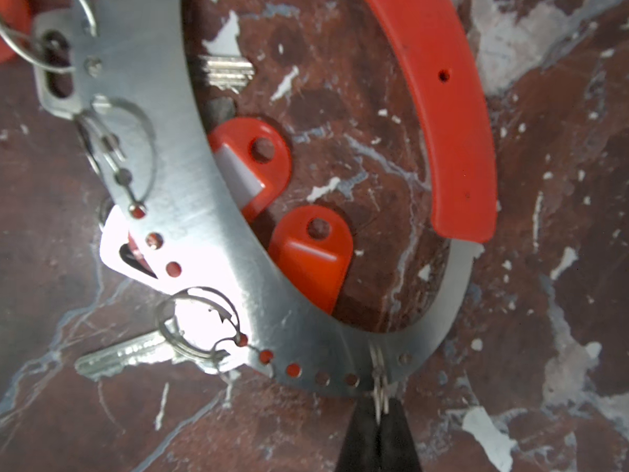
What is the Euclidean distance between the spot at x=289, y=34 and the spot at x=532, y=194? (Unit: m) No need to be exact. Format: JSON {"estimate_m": 0.08}
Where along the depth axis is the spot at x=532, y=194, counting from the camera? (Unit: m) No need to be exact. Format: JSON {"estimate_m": 0.09}
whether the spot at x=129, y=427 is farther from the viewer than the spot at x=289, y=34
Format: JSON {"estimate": true}
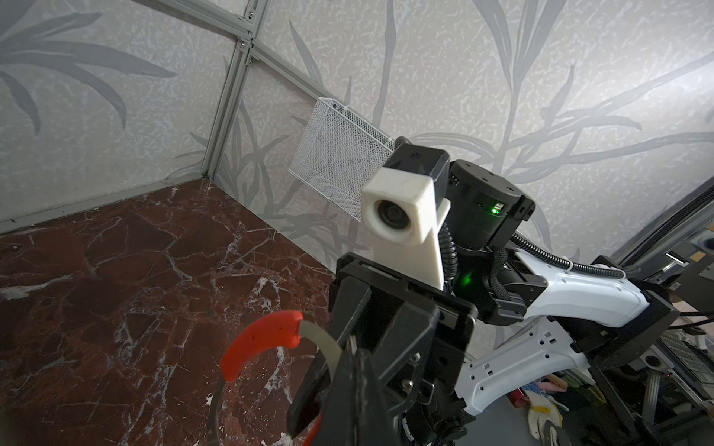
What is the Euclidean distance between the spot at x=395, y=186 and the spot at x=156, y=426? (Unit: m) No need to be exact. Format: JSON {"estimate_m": 0.43}
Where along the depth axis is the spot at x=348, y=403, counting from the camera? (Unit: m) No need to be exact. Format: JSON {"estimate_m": 0.07}
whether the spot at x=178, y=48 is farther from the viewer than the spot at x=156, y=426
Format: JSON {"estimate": true}
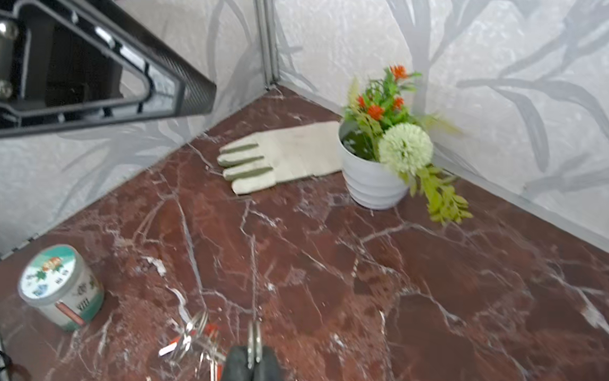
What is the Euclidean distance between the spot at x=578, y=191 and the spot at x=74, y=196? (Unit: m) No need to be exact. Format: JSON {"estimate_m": 0.89}
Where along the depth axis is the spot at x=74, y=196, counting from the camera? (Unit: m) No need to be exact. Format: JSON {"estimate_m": 0.70}
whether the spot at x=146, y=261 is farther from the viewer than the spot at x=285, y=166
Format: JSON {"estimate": false}
